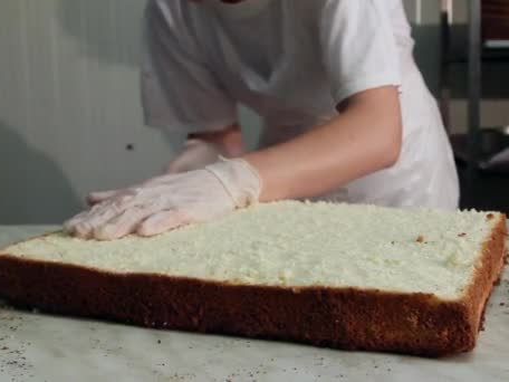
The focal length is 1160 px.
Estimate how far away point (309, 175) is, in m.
1.412
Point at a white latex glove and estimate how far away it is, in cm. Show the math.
Pixel: (170, 202)
Edges: (65, 229), (259, 178)
Apparent size = √((259 - 65)² + (229 - 178)²) = 201 px
Real size ≈ 23.0 cm
Depth = focal length · real size / apparent size = 1160 · 23.0 / 201 = 132.7 cm
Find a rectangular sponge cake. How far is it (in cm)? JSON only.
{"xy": [278, 277], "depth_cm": 112.8}
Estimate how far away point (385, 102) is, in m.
1.459
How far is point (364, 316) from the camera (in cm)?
109.4
